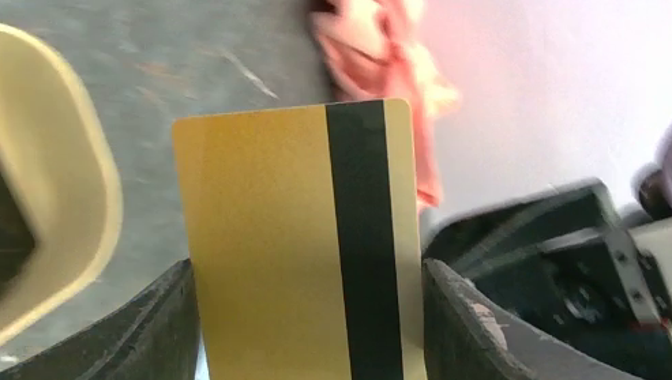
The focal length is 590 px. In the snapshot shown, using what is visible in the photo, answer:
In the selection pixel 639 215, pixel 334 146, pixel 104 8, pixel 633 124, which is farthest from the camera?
pixel 633 124

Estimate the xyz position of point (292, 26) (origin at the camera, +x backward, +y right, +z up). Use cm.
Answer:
(-49.7, -3.7, 13.8)

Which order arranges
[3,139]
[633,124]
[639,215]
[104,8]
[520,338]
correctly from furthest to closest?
1. [633,124]
2. [639,215]
3. [104,8]
4. [3,139]
5. [520,338]

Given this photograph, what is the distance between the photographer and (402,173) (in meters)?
0.14

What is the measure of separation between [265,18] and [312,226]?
0.35 metres

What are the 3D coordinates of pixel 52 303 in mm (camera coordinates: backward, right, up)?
(-211, -104, -41)

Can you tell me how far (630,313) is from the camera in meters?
0.29

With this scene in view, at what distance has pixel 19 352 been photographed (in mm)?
244

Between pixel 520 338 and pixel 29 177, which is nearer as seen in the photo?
pixel 520 338

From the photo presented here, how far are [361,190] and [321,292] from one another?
0.087ft

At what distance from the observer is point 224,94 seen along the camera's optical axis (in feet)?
1.30

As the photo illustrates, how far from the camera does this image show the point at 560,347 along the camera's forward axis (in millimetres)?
91

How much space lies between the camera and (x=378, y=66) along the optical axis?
535 mm

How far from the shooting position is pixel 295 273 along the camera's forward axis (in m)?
0.14

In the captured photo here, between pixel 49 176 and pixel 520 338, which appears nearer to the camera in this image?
pixel 520 338

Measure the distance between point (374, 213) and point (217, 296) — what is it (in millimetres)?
42

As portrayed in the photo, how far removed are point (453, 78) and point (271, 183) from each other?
681mm

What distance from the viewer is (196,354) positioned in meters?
0.13

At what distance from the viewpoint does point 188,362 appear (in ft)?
0.41

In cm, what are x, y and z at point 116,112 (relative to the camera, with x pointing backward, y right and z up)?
(-30.7, -11.6, 4.1)

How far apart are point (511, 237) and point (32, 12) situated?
253 millimetres

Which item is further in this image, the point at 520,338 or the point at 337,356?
the point at 337,356

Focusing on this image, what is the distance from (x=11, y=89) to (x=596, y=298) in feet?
0.93
